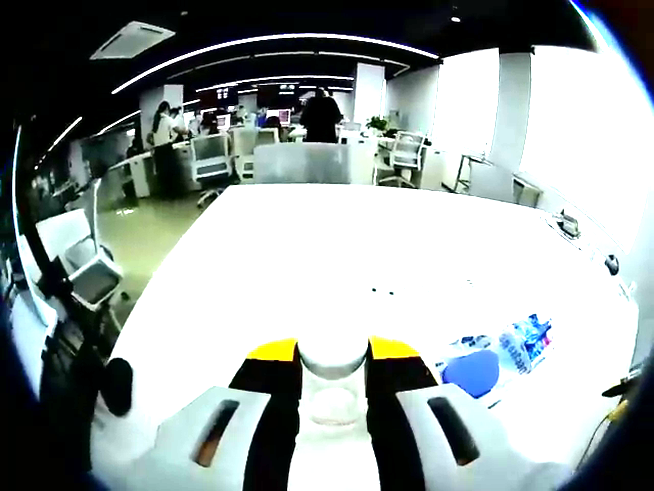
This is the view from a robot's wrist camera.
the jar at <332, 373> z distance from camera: 84mm
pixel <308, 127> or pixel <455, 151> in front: Pixel <308, 127>
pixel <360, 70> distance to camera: 4259mm
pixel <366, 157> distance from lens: 2817mm
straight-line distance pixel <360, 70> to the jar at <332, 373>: 6229mm
